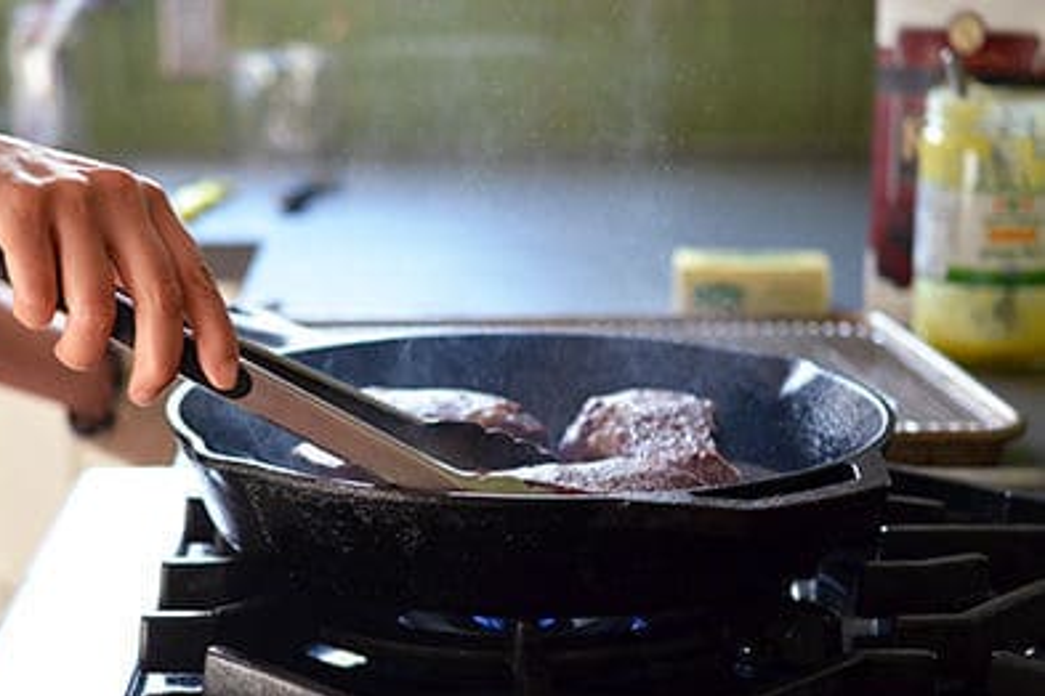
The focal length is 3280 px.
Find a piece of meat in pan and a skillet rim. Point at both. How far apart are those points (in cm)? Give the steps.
Piece of meat in pan: pixel (437, 410), depth ~ 145.2 cm
Skillet rim: pixel (575, 498), depth ~ 122.8 cm
Difference across the image ~ 5.9 cm
Depth difference = 145.2 - 122.8 = 22.4 cm
Total distance = sqrt(difference across the image**2 + depth difference**2) = sqrt(5.9**2 + 22.4**2) = 23.2 cm
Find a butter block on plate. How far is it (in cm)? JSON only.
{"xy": [751, 282], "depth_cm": 204.3}
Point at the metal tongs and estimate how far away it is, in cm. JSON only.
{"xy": [272, 381], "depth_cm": 127.9}
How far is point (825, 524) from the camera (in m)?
1.267
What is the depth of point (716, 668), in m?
1.275
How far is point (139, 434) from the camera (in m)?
1.897
